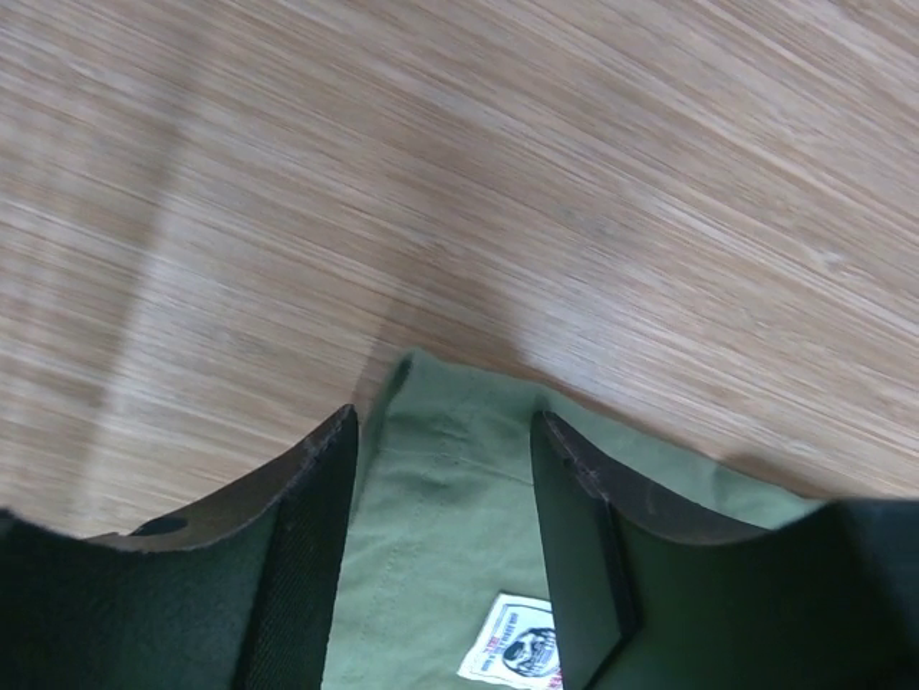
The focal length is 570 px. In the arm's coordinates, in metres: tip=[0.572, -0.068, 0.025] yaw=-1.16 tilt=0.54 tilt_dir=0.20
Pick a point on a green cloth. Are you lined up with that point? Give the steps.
Green cloth: at (445, 531)
Where the gripper would land: (446, 408)
Offset right in the image ≈ -0.001 m
Offset up in the image ≈ -0.041 m
Image right, in the arm's axes = (cos(yaw), sin(yaw)) = (cos(-1.16), sin(-1.16)) = (0.399, -0.917)
Image up, in the arm's axes = (-sin(yaw), cos(yaw)) = (0.917, 0.399)
Move = offset right * image right + offset up * image up = -0.001 * (0.399, -0.917) + (-0.041) * (0.917, 0.399) = (-0.038, -0.015) m
Goal = tip + move = (0.572, -0.068) + (-0.038, -0.015) = (0.534, -0.083) m
Length of the move = sqrt((-0.038)^2 + (-0.015)^2) = 0.041 m
Lined up (within 0.02 m)? 0.041 >= 0.02, so no
